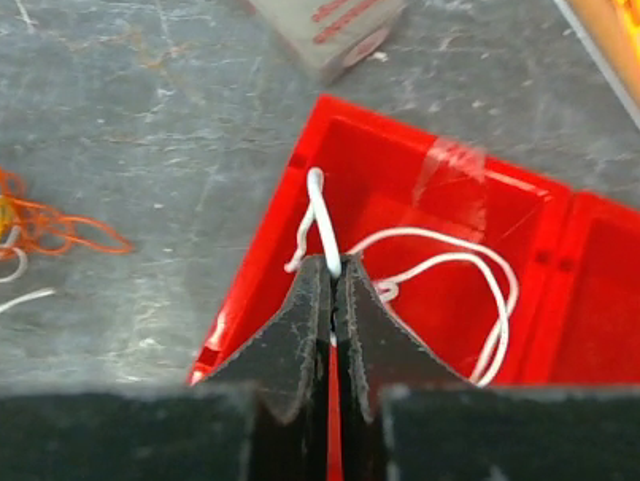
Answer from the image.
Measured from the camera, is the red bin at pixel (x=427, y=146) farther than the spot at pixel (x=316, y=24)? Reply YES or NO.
NO
